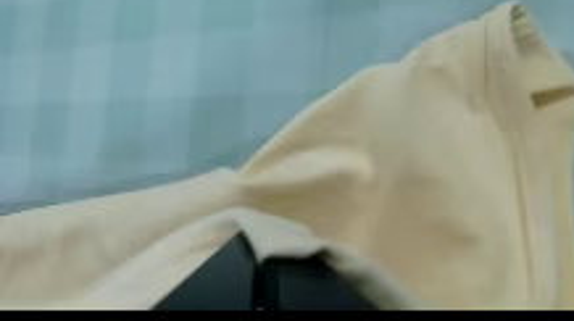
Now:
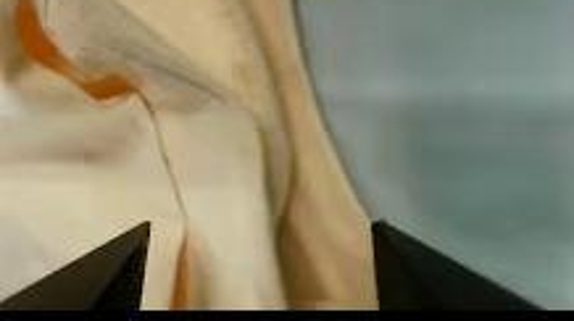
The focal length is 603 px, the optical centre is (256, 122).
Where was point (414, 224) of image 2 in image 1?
out of view
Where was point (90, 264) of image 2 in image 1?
on the gripper
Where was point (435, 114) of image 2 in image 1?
out of view
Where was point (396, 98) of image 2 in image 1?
out of view
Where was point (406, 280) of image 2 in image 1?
on the gripper
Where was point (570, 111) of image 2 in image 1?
out of view
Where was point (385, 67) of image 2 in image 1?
out of view
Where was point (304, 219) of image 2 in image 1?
out of view
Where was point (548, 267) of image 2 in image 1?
out of view
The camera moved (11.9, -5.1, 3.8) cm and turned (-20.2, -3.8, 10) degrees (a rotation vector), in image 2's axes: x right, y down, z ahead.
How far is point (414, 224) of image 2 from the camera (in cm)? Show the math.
In image 1: out of view, so can't triangulate
Estimated depth: about 18.1 cm
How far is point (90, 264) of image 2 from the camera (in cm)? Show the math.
In image 1: it moves with the camera, so can't triangulate
Estimated depth: about 15.6 cm
